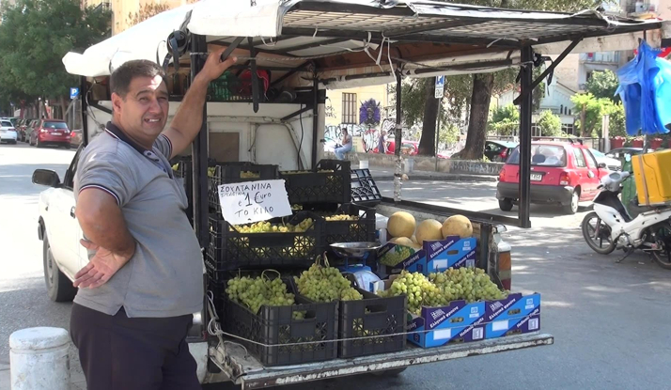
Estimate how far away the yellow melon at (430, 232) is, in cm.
553.9
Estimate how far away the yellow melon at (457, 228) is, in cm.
534.4
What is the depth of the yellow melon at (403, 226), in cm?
582.4
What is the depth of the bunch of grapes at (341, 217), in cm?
536.1
